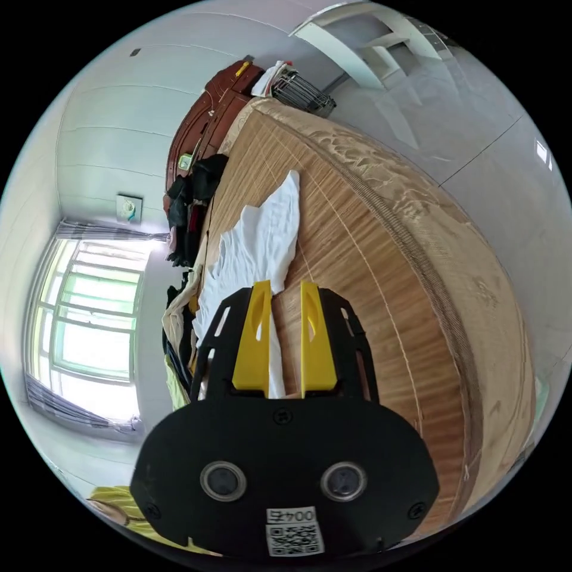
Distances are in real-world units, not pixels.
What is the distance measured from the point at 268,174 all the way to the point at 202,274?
0.652 metres

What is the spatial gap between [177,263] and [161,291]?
913mm

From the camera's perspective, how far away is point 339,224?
6.67 inches

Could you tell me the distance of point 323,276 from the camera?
7.11 inches

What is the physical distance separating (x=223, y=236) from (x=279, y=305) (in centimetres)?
37.0

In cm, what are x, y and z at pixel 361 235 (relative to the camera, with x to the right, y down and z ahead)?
(7.2, -5.4, 14.6)

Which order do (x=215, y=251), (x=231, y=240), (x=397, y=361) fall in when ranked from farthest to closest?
(x=215, y=251)
(x=231, y=240)
(x=397, y=361)

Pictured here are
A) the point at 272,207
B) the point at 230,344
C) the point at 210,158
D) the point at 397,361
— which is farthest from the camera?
the point at 210,158

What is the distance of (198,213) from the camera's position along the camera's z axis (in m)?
1.298

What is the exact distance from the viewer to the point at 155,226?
76.85 inches

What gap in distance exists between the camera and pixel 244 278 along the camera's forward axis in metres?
0.350

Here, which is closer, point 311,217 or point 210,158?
point 311,217

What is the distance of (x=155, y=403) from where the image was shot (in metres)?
1.249

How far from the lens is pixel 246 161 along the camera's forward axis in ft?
1.809

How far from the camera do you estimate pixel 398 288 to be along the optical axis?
114 millimetres

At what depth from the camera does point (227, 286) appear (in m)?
0.437

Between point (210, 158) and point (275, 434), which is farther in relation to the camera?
point (210, 158)

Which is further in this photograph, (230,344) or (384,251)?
(384,251)

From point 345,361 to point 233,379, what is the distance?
0.158 feet

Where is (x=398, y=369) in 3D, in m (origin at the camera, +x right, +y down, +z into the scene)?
(0.084, 0.058, 0.101)

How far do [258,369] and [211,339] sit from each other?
0.029 meters

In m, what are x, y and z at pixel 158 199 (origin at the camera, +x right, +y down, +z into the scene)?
(-1.708, -1.232, 1.635)

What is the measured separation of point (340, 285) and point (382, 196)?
0.320 ft
